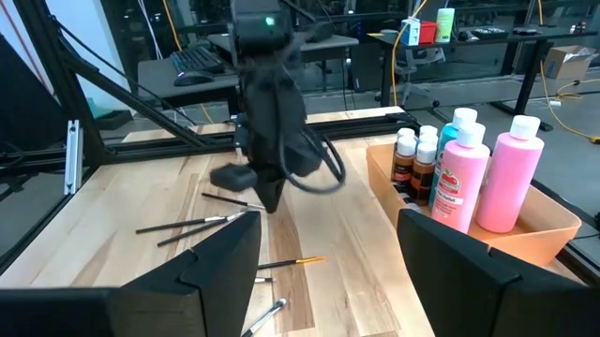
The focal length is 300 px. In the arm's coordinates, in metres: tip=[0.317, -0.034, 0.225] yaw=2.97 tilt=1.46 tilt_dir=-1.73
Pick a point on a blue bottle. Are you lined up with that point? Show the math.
Blue bottle: pixel (465, 115)
Going straight down, the gripper lands: below the picture
Error right in the picture ≈ 0.189 m
Error up in the picture ≈ 0.287 m
Picture right, in the arm's axes = (cos(yaw), sin(yaw)) = (cos(2.97), sin(2.97)) = (-0.985, 0.171)
Picture up, in the arm's axes = (-sin(yaw), cos(yaw)) = (-0.171, -0.985)
Move = error right × picture right + error up × picture up = 0.189 × (-0.985, 0.171) + 0.287 × (-0.171, -0.985) = (-0.235, -0.250) m
Goal = tip + move = (0.317, -0.034) + (-0.235, -0.250) = (0.082, -0.284) m
Distance to move = √((-0.235)² + (-0.250)²) = 0.343 m
Lined up (within 0.02 m)? 0.343 ≥ 0.02, so no
